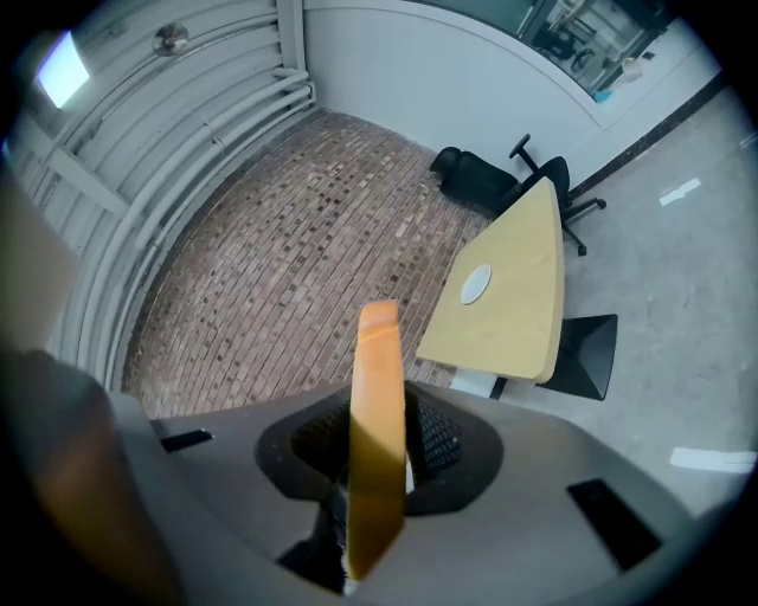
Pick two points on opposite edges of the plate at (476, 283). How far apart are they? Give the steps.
True size ≈ 16.3 cm
Edge pixels: (462, 304), (489, 264)
Size in the image = √((489 - 462)² + (304 - 264)²) = 48 px
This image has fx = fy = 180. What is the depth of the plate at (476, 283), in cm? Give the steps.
Distance = focal length · true size / size in the image = 180 · 16.3 / 48 = 61.1 cm
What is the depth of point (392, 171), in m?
1.24
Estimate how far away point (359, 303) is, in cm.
101.4
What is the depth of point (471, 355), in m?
0.41
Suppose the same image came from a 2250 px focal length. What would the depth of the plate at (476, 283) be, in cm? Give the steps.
Distance = focal length · true size / size in the image = 2250 · 16.3 / 48 = 764.1 cm
